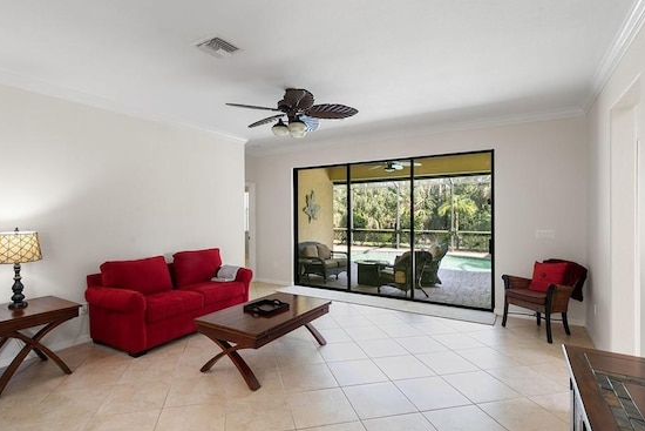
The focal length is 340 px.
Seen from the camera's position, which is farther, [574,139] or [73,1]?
[574,139]

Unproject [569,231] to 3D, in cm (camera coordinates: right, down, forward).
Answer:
(317, 21, 445)

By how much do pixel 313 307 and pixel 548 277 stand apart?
2.90 metres

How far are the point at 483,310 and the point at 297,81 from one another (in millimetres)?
4081

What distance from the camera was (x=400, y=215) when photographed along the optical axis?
579cm

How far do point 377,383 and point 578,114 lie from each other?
4164mm

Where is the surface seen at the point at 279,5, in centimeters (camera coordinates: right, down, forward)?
(-27, -132, 211)

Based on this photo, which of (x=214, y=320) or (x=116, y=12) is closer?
(x=116, y=12)

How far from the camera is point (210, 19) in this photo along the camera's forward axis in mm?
2256

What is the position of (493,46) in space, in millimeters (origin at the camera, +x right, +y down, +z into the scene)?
(1351, -1340, 2713)

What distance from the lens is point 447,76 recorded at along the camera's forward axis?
3.32m

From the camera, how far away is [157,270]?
404 cm

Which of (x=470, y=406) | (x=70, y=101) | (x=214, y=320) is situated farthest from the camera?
(x=70, y=101)

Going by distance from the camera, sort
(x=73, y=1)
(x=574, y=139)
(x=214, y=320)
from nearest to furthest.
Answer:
1. (x=73, y=1)
2. (x=214, y=320)
3. (x=574, y=139)

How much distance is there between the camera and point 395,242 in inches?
230

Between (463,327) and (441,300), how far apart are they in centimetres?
114

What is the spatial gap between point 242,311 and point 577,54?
3.74m

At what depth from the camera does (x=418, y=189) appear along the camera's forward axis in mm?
5597

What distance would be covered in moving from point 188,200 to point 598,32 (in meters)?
4.80

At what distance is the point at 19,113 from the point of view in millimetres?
3192

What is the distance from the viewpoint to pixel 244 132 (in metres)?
5.41

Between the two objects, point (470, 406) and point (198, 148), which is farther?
point (198, 148)

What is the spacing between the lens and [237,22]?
2301 mm
